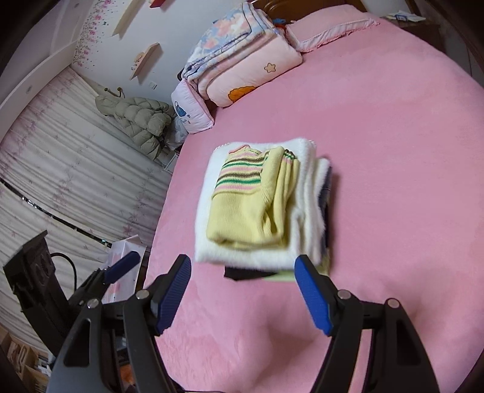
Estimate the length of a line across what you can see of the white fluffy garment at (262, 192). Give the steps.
Real size ≈ 25.5 cm
Endpoints: (259, 270), (265, 143)
Apparent size = sqrt((265 - 259)^2 + (270 - 143)^2) = 127 px
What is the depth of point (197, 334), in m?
0.47
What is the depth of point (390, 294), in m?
0.22
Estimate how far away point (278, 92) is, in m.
0.75
